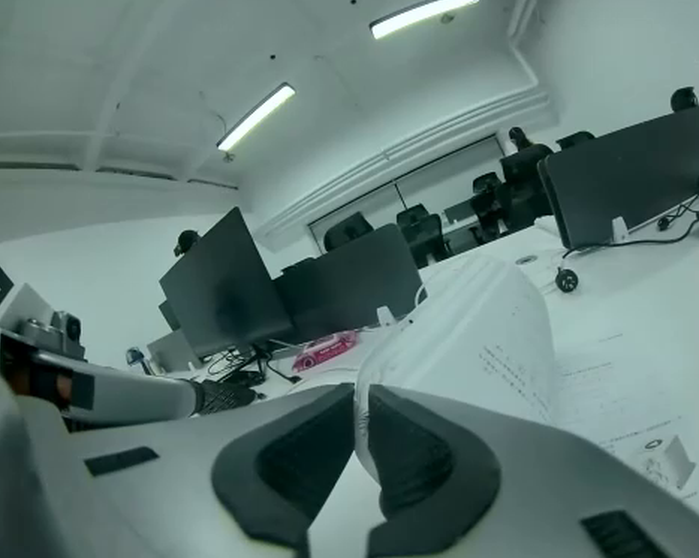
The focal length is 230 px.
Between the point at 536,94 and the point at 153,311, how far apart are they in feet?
18.456

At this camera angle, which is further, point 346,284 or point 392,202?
point 392,202

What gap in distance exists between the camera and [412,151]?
2869 mm

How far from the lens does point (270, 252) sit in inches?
165.02

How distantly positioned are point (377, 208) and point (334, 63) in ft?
7.389

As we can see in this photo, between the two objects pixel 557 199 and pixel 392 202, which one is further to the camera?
pixel 392 202

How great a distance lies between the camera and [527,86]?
1.864 metres

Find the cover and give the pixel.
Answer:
(478,320)

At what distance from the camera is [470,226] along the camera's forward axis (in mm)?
2661

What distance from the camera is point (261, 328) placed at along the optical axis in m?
0.633

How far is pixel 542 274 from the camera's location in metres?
0.431

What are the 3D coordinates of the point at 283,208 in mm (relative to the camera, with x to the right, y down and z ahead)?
(-1075, -1133, 3506)

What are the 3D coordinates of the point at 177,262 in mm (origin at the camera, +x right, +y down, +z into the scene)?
(-615, -54, 704)

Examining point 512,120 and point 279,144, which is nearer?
point 512,120

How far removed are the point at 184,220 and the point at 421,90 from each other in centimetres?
384.5

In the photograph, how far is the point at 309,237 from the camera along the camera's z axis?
3.964m

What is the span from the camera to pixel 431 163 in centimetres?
320.3

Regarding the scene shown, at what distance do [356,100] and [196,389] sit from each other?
3688 millimetres
